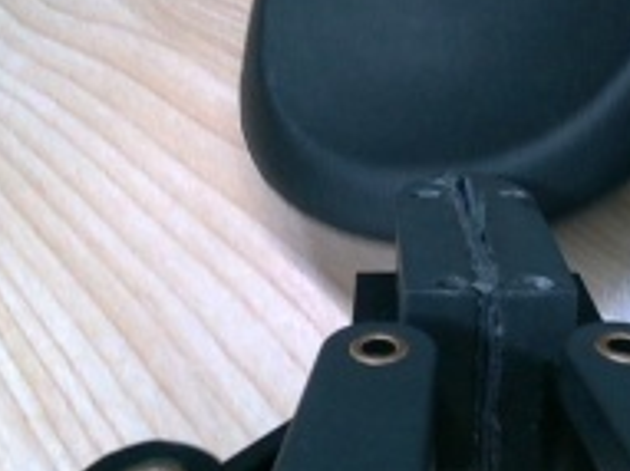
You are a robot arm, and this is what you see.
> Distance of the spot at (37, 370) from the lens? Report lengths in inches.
6.2 inches
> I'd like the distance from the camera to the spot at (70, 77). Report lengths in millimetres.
195 millimetres
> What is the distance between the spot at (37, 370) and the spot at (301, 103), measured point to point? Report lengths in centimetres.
7.9 centimetres
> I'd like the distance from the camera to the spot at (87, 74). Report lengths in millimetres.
194 millimetres
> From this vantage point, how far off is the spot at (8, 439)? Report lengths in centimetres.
15.2 centimetres
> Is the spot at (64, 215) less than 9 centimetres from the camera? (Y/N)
N
